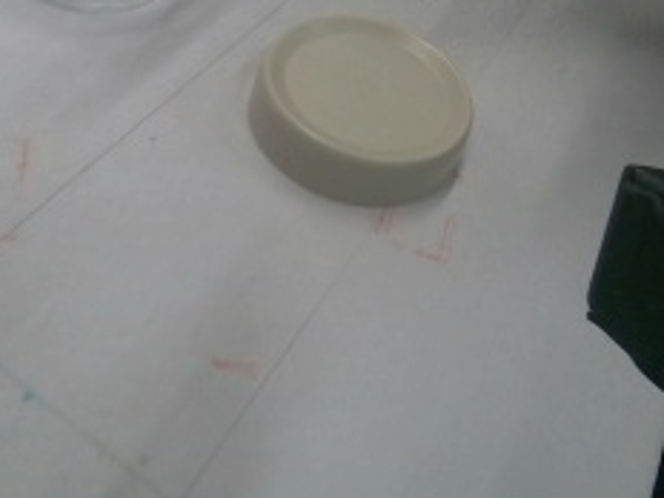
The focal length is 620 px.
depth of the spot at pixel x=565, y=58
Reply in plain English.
From the viewpoint of this photo, the spot at pixel x=565, y=58 is 312 mm away.
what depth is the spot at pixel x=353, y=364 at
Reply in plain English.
The distance from the camera to the spot at pixel x=353, y=364 is 190 mm.
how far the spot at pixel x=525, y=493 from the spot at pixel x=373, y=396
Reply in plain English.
The estimated distance from the spot at pixel x=373, y=396 to the spot at pixel x=525, y=493 is 48 mm.
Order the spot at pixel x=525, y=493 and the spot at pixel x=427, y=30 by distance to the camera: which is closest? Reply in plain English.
The nearer to the camera, of the spot at pixel x=525, y=493 and the spot at pixel x=427, y=30, is the spot at pixel x=525, y=493.
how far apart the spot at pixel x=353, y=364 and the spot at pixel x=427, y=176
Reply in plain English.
The distance of the spot at pixel x=353, y=364 from the spot at pixel x=427, y=176 is about 76 mm.
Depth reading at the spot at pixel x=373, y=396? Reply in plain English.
The distance from the camera to the spot at pixel x=373, y=396 is 186 mm.
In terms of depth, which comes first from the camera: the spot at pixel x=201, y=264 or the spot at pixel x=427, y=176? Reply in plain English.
Looking at the spot at pixel x=201, y=264 and the spot at pixel x=427, y=176, the camera sits closer to the spot at pixel x=201, y=264.
